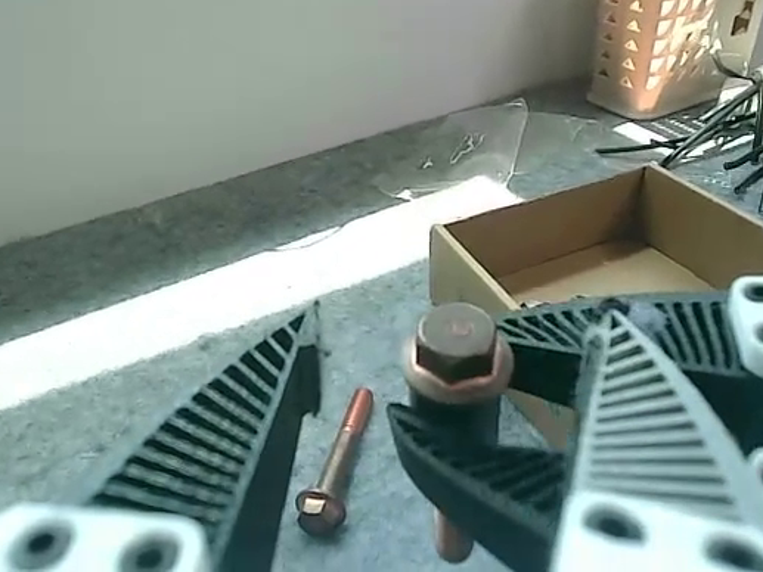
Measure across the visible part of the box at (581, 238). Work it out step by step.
True span ≈ 16.8 cm
Opposite edges: (429, 255), (755, 219)
Apparent span = sqrt((755 - 429)^2 + (255 - 219)^2) = 328 px
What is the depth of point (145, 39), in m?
0.441
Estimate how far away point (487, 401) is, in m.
0.124
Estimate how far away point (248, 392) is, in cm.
10.6
